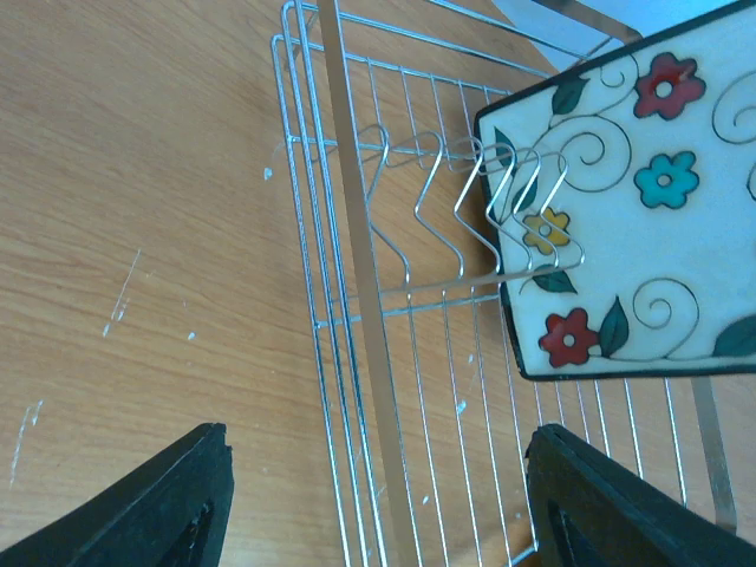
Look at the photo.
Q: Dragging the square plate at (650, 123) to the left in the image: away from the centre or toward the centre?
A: toward the centre
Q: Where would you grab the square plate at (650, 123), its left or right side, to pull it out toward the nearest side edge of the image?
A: right
